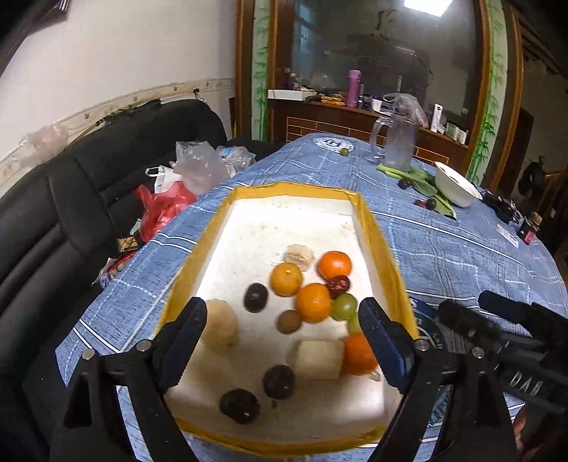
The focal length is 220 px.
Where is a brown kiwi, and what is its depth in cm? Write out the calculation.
Location: (288, 322)
Edge pixels: (276, 328), (300, 316)
Apparent size = √((300 − 276)² + (328 − 316)²) = 27 px
True size ≈ 2.3 cm
Depth = focal length × true size ÷ apparent size = 220 × 2.3 ÷ 27 = 18.7 cm
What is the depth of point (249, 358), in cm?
16.0
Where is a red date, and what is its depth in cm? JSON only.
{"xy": [338, 283], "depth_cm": 19.8}
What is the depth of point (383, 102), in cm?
98.5
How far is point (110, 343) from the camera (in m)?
0.131
